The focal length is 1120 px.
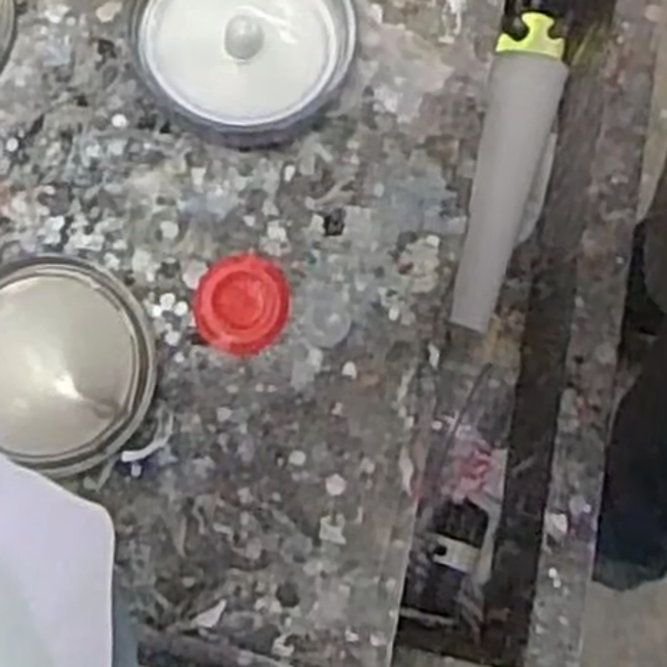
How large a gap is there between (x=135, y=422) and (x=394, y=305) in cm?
12.8

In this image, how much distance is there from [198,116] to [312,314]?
0.103m

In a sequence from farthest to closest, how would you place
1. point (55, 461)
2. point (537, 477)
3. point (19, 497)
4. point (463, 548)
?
point (463, 548), point (537, 477), point (55, 461), point (19, 497)

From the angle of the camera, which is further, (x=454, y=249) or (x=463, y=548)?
(x=463, y=548)

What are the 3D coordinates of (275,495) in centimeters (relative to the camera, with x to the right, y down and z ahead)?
(-2.6, 7.2, 49.9)

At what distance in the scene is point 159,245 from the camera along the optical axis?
0.512m

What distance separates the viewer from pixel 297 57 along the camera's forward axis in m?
0.507

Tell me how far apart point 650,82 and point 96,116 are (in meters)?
0.299

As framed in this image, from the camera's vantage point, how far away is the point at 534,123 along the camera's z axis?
0.735 meters

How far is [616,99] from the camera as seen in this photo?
607 mm

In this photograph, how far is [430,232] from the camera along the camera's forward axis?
524 mm

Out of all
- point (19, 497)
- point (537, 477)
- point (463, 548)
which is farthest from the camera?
point (463, 548)

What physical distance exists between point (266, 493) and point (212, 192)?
0.140 meters

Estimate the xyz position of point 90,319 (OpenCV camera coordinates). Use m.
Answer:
(-0.109, -0.006, 0.499)

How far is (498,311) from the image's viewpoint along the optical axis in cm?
74.6

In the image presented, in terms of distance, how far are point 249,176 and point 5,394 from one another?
0.149 metres

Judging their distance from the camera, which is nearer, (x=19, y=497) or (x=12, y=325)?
(x=19, y=497)

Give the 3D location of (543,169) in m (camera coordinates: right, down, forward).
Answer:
(0.140, -0.109, 0.745)

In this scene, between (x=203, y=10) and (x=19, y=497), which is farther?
(x=203, y=10)

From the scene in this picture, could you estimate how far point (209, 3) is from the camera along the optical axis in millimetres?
506

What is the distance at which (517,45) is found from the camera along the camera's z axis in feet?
2.506

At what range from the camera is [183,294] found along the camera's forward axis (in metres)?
0.509

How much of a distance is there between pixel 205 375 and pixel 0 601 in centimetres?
25.2
